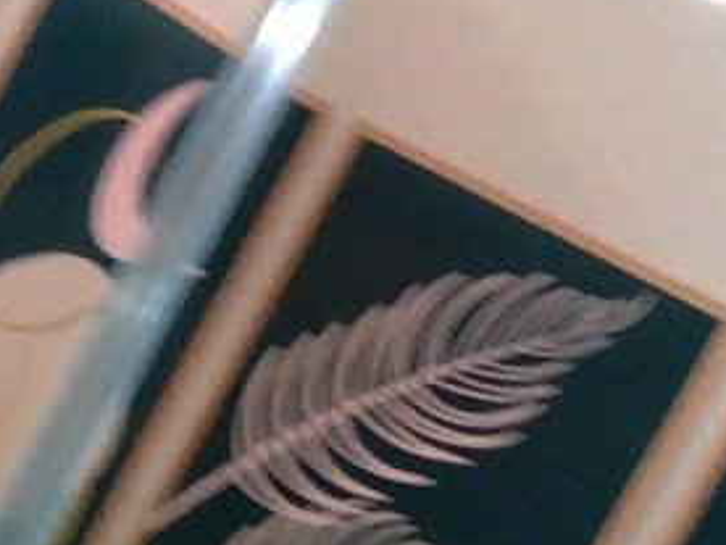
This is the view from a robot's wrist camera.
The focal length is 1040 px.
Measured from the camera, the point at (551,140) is 76.6 centimetres away.
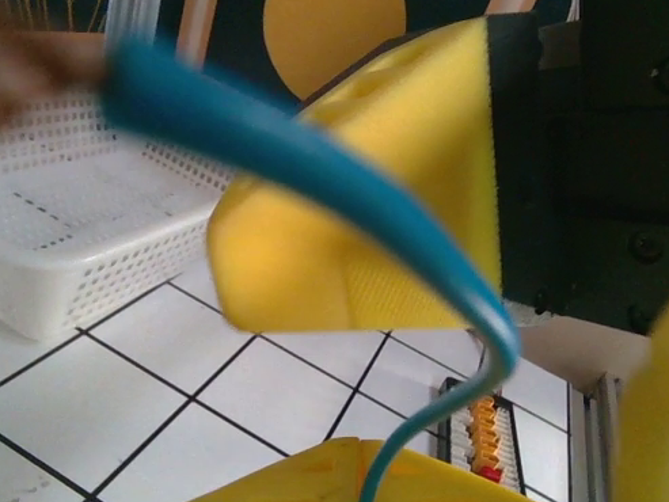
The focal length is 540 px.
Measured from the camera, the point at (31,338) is 37.9 centimetres away.
